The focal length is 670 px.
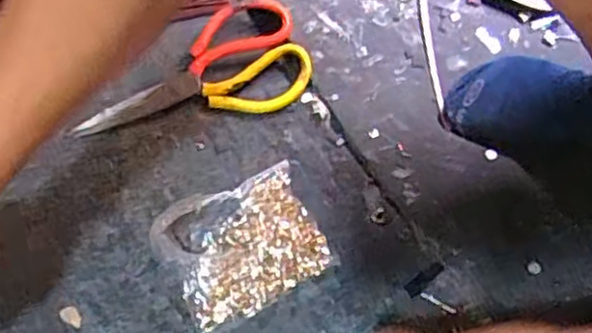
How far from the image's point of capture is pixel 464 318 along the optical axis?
0.62 metres

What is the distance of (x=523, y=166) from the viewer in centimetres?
65.1

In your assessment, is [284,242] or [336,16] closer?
[284,242]

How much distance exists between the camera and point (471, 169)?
2.178 ft

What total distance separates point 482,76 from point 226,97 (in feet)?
0.86

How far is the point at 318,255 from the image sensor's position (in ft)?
2.09

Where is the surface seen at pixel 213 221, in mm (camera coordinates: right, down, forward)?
(-79, 53, 649)

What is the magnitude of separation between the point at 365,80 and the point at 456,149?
0.12 m

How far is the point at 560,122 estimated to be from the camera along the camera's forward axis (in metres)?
0.65

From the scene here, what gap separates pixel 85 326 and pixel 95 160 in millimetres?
158

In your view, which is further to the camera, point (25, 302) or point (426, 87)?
point (426, 87)

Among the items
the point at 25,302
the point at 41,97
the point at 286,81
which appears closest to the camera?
the point at 41,97

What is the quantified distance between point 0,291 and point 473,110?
1.572 feet

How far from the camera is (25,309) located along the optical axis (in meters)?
0.62

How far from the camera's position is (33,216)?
0.64 metres

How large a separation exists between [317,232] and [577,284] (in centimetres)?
24.5

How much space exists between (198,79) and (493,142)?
30.2 centimetres

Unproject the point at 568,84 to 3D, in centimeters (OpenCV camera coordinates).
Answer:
(26.6, -8.0, 65.2)

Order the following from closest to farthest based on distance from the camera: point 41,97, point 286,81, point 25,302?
point 41,97, point 25,302, point 286,81

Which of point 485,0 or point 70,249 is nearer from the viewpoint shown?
point 70,249

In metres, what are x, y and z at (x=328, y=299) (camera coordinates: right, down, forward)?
(0.031, 0.124, 0.632)

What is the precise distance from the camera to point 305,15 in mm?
693

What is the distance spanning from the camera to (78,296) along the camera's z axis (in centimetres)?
62.4
